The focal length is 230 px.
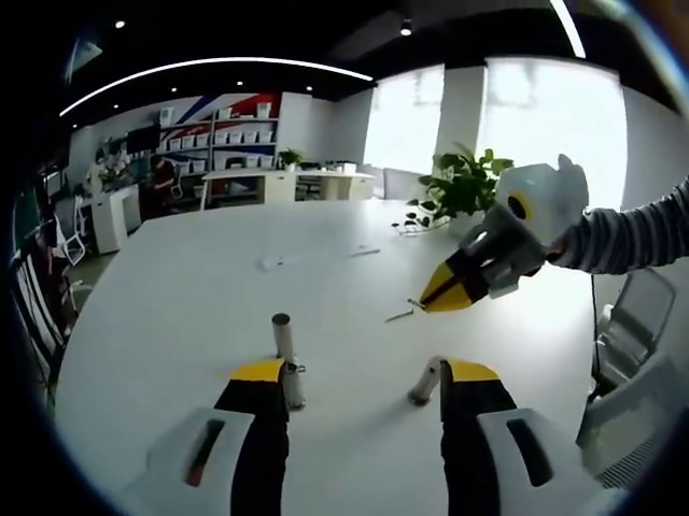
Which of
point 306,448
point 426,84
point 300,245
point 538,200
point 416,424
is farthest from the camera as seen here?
point 426,84

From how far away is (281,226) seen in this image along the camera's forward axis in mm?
682

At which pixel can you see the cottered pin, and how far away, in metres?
(293, 384), 0.170 metres

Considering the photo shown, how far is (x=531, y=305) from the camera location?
1.358ft

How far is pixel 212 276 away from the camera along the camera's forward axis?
14.69 inches

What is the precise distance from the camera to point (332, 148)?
5.121m

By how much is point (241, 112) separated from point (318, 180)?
103.70 inches

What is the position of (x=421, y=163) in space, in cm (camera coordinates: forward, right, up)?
(311.4, 92.5, 149.4)

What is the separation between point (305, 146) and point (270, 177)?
2845 mm

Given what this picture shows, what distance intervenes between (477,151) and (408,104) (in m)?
1.660

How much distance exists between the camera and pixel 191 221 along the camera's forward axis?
0.648 metres

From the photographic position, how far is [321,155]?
5.141 meters

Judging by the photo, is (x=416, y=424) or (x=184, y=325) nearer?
(x=416, y=424)

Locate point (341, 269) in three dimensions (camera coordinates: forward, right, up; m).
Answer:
(0.470, -0.037, -0.012)

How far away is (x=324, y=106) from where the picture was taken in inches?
183.13

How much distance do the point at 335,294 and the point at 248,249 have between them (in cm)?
26.6

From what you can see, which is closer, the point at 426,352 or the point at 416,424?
the point at 416,424

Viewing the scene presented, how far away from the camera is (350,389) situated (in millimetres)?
220
